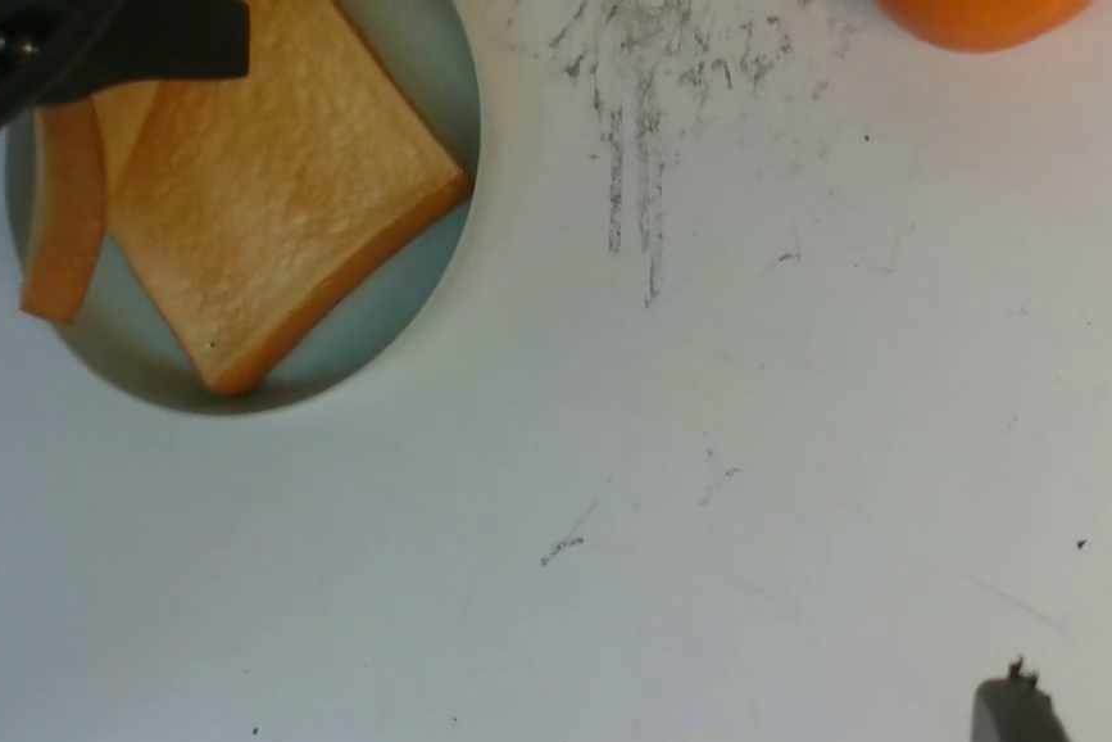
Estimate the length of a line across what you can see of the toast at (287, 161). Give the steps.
True size ≈ 10.9 cm
Opposite edges: (145, 288), (386, 74)
Apparent size = √((386 − 145)² + (288 − 74)²) = 322 px
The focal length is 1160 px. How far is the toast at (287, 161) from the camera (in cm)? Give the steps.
Depth = focal length × true size ÷ apparent size = 1160 × 10.9 ÷ 322 = 39.3 cm
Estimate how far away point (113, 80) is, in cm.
30.0
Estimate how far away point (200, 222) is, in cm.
39.2
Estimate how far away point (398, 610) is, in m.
0.403
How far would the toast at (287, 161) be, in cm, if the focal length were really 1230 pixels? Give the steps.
Depth = focal length × true size ÷ apparent size = 1230 × 10.9 ÷ 322 = 41.6 cm
